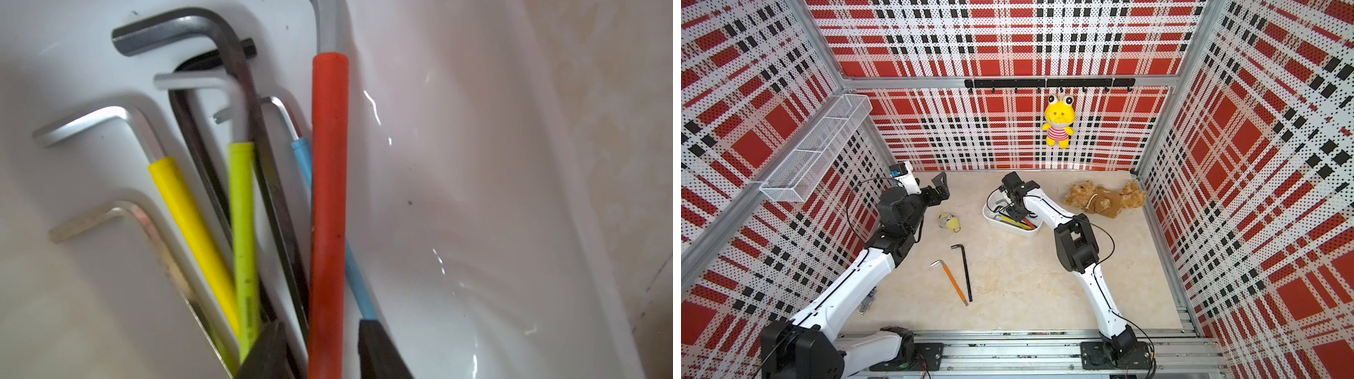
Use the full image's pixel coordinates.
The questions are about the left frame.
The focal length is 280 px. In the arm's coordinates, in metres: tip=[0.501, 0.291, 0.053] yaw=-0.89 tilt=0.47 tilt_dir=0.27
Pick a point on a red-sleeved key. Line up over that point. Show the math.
Red-sleeved key: pixel (330, 197)
Going straight down, the gripper lands at: (311, 328)
Error right in the picture: about 0.007 m
Error up in the picture: about 0.046 m
Picture right, in the arm's axes = (cos(yaw), sin(yaw)) = (cos(-0.89), sin(-0.89)) = (0.629, -0.777)
Picture up, in the arm's axes = (-sin(yaw), cos(yaw)) = (0.777, 0.629)
Move = error right * picture right + error up * picture up = 0.007 * (0.629, -0.777) + 0.046 * (0.777, 0.629) = (0.040, 0.023) m
Goal = tip + move = (0.501, 0.291) + (0.040, 0.023) = (0.541, 0.314) m
Length of the move = sqrt(0.040^2 + 0.023^2) = 0.046 m
Lined up before moving (within 0.02 m)? 0.046 >= 0.02, so no
